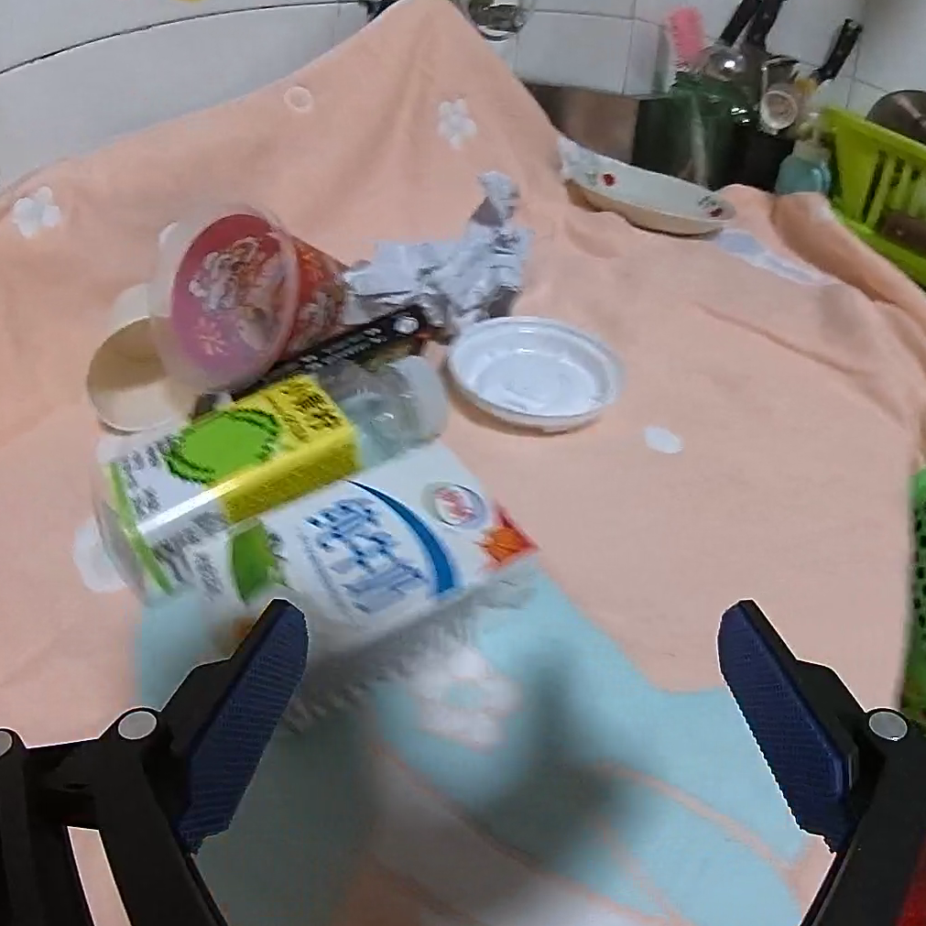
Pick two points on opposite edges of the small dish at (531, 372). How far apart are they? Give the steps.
True size ≈ 8.9 cm
Edge pixels: (457, 340), (609, 403)
Apparent size = √((609 − 457)² + (403 − 340)²) = 165 px
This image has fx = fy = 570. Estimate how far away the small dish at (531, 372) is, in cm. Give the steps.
Distance from the camera = focal length × true size / apparent size = 570 × 8.9 / 165 = 30.7 cm
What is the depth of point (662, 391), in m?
0.32
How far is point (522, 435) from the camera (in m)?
0.28
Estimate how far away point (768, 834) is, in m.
0.15
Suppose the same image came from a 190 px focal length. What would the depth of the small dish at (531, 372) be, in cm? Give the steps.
Distance from the camera = focal length × true size / apparent size = 190 × 8.9 / 165 = 10.2 cm
